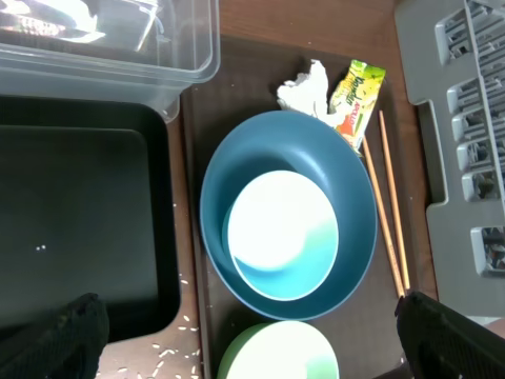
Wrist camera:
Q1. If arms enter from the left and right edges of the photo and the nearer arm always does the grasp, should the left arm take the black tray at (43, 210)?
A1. yes

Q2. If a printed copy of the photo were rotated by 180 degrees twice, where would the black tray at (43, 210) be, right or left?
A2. left

